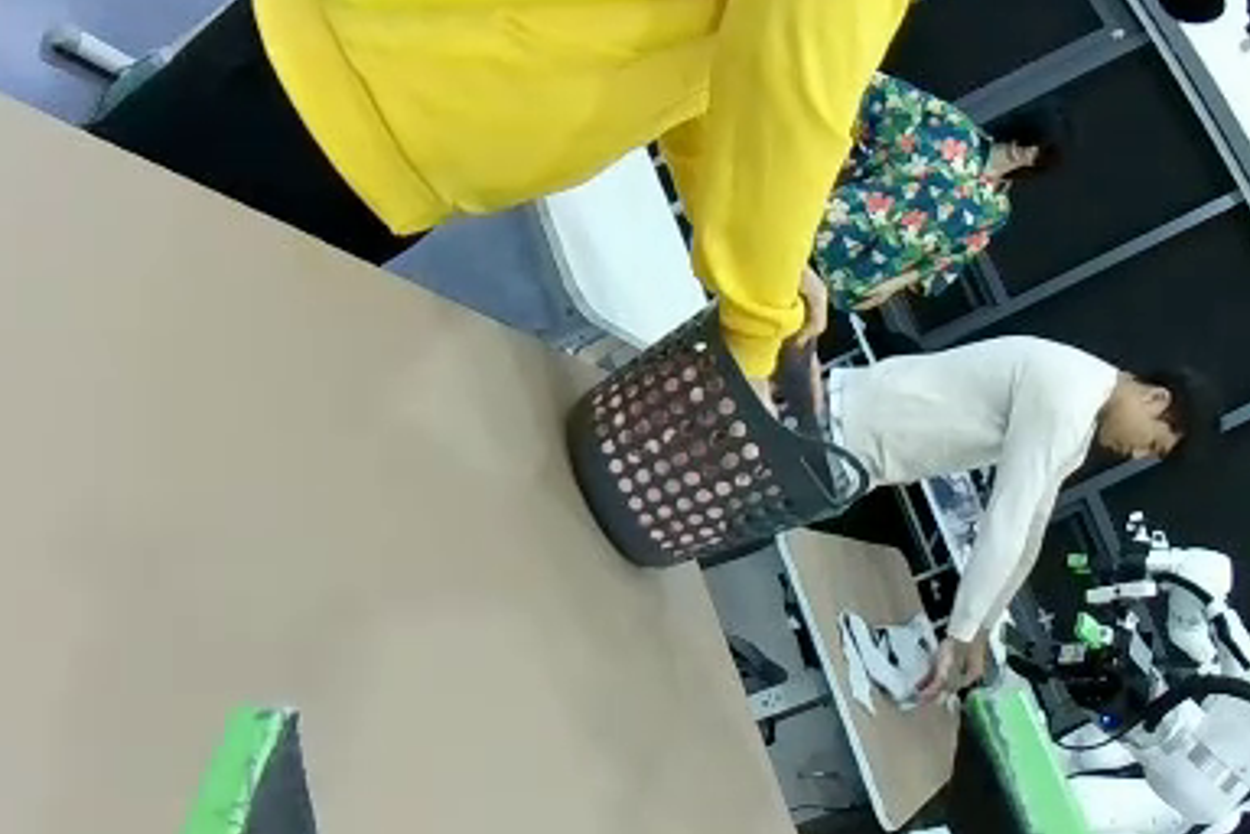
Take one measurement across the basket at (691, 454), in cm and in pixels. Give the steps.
Actual size ~ 21.7 cm
Edge pixels: (660, 344), (754, 548)
Apparent size = sqrt((754 - 660)**2 + (548 - 344)**2) = 225 px
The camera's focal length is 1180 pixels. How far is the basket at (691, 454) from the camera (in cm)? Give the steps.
Distance from the camera = focal length * actual size / apparent size = 1180 * 21.7 / 225 = 113.8 cm
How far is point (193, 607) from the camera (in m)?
0.582
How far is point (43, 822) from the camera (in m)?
0.435
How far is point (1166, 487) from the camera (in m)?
4.551
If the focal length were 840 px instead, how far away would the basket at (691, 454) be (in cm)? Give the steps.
Distance from the camera = focal length * actual size / apparent size = 840 * 21.7 / 225 = 81.0 cm
